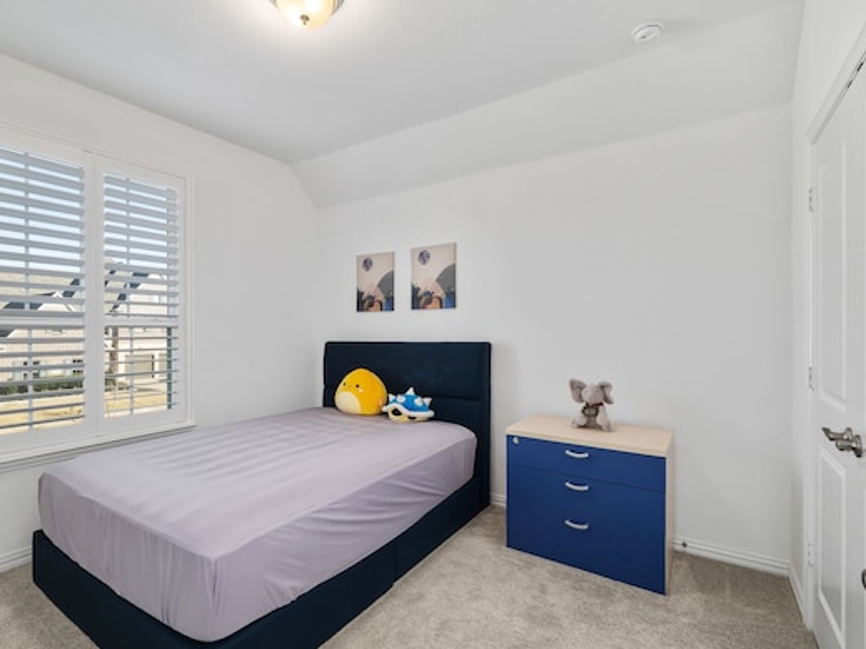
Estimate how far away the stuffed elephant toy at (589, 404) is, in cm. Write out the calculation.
Endpoints: (601, 381), (601, 430)
Actual size ≈ 28.0 cm
Size in pixels = 430 - 381 = 49 px
Focal length ≈ 440 px
Depth = focal length × actual size / size in pixels = 440 × 28.0 / 49 = 251.4 cm
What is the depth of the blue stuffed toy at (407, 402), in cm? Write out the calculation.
Endpoints: (381, 412), (433, 409)
Actual size ≈ 36.7 cm
Size in pixels = √((433 - 381)² + (412 - 409)²) = 52 px
Depth = focal length × actual size / size in pixels = 440 × 36.7 / 52 = 310.5 cm
